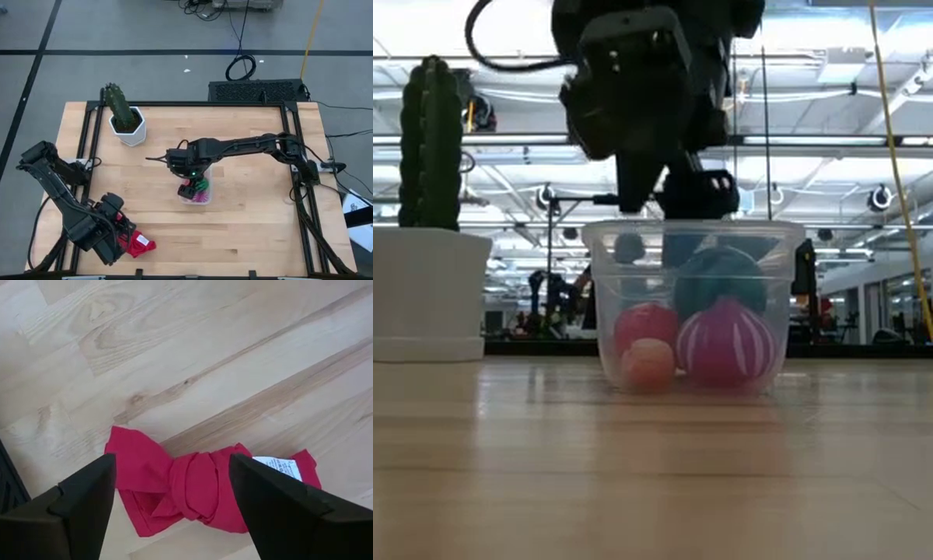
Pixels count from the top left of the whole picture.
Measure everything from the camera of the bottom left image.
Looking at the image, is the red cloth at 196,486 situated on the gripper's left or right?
Right.
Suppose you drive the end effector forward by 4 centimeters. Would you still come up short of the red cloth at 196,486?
Yes.
